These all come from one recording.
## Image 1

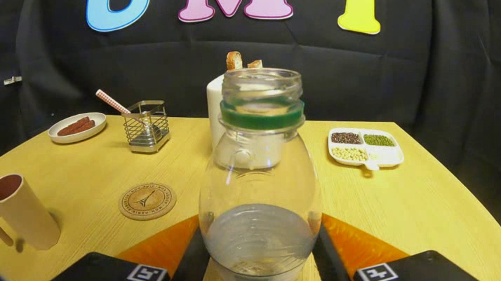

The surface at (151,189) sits 13.1 inches from the camera.
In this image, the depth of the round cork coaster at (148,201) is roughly 12.1 inches.
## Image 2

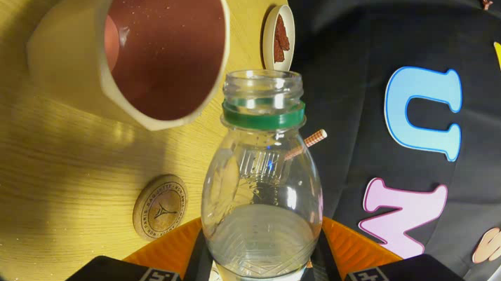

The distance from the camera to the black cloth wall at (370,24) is 23.5 inches.
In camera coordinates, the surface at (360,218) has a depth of 21.7 inches.
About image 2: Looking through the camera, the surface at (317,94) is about 24.6 inches away.
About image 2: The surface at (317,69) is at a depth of 24.9 inches.
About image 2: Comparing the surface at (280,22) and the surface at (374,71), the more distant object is the surface at (374,71).
